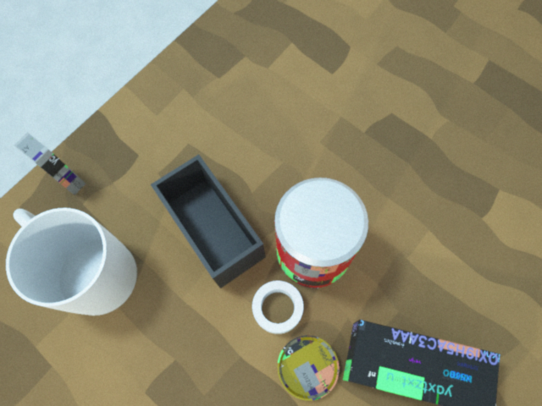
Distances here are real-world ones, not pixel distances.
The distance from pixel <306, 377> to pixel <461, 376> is 13.3 centimetres.
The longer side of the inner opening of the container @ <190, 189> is 10.1 centimetres.
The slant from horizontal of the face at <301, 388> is 0°.
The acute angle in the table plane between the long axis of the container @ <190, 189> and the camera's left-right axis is 55°.
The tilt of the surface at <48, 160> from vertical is 0°.
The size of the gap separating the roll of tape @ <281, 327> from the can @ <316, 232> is 0.6 centimetres.
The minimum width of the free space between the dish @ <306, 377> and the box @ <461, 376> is 0.6 centimetres.
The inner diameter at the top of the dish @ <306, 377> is 5.4 centimetres.
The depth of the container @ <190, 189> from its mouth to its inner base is 5.1 centimetres.
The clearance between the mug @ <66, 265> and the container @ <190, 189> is 5.3 centimetres.
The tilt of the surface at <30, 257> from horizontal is 89°.
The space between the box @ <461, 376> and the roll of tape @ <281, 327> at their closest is 4.9 centimetres.
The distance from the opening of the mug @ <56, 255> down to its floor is 8.6 centimetres.
